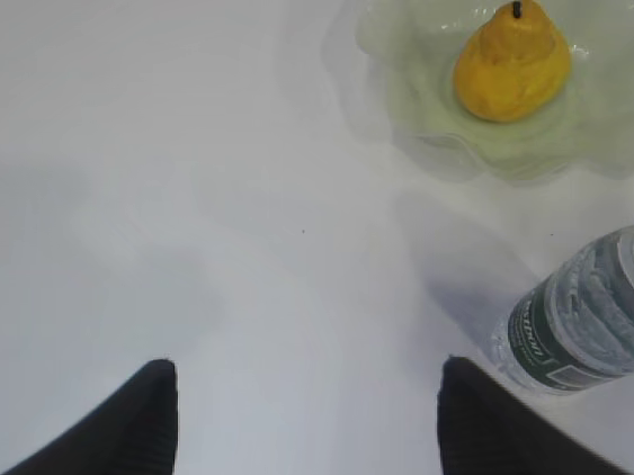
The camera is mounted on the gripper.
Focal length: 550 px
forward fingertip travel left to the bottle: 116 millimetres.
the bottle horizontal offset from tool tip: Right: 122 millimetres.
